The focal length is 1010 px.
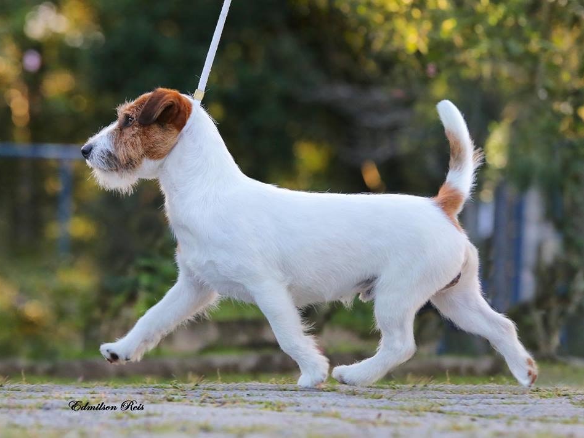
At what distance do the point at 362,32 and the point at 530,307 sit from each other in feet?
12.4

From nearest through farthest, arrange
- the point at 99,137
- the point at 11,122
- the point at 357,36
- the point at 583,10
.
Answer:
the point at 99,137 → the point at 583,10 → the point at 357,36 → the point at 11,122

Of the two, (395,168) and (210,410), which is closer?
(210,410)

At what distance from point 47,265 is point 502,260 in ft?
19.5

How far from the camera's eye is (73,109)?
75.3 ft

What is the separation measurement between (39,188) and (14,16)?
641 cm

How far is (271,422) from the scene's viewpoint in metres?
4.41

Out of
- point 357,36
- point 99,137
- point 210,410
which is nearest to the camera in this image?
point 210,410

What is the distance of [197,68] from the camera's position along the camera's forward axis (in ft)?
58.3

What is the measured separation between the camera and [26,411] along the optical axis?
4.74 m

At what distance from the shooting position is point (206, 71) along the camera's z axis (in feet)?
20.0

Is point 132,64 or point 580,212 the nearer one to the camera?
point 580,212

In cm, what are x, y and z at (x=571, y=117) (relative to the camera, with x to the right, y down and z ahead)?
(269, -98, 972)

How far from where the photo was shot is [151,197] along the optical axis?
40.8 ft

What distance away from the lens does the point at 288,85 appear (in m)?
18.0

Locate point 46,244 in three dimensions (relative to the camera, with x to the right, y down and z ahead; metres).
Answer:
(-4.09, 0.42, 16.83)

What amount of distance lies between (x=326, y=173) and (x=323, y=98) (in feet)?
9.47

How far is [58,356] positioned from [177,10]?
1002 centimetres

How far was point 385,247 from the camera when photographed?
18.9 ft

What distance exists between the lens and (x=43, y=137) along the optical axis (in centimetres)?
2298

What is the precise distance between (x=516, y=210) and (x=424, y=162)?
12.6ft

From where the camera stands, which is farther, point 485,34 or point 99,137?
point 485,34

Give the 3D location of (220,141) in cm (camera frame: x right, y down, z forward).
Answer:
(-43, -47, 611)
